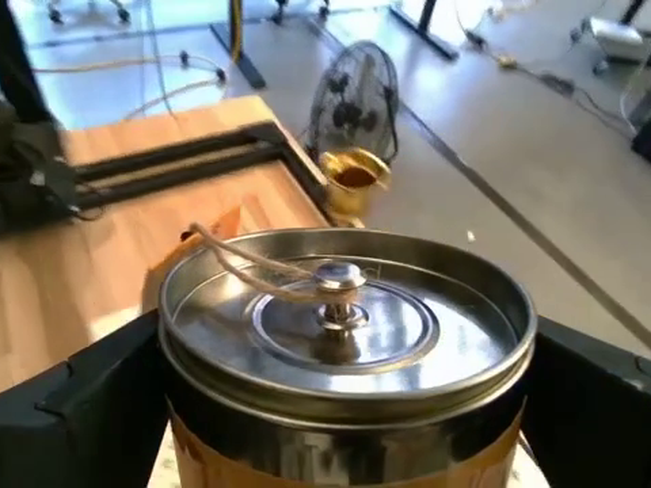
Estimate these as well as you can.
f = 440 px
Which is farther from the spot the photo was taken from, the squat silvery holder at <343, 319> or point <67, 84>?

point <67, 84>

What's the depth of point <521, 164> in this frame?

~228.4 centimetres

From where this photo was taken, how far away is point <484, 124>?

~249.3 centimetres

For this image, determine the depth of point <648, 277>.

~188.2 centimetres

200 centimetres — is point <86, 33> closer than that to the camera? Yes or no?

no

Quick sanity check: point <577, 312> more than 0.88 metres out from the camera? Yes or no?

yes

